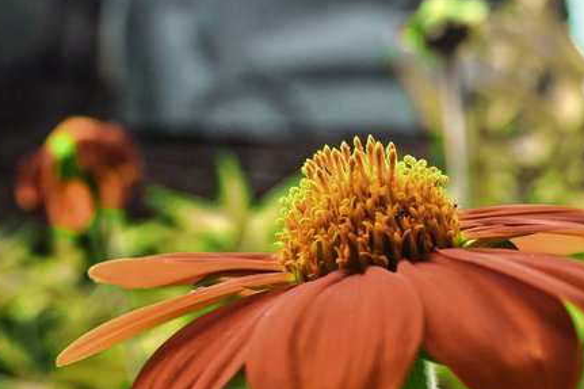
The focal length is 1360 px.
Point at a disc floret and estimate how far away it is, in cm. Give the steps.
Location: (363, 212)
Opposite edges: (279, 232), (446, 195)
Size in the image = √((446 − 279)² + (232 − 195)²) = 171 px
Actual size ≈ 2.0 cm
Distance = focal length × actual size ÷ size in the image = 1360 × 2.0 ÷ 171 = 15.9 cm
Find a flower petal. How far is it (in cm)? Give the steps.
Location: (161, 313)
Opposite edges: (56, 362), (283, 273)
Size in the image = √((283 − 56)² + (362 − 273)²) = 244 px
Actual size ≈ 2.6 cm
Distance = focal length × actual size ÷ size in the image = 1360 × 2.6 ÷ 244 = 14.5 cm
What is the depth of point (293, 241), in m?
0.156
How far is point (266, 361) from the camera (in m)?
0.126
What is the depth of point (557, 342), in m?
0.122
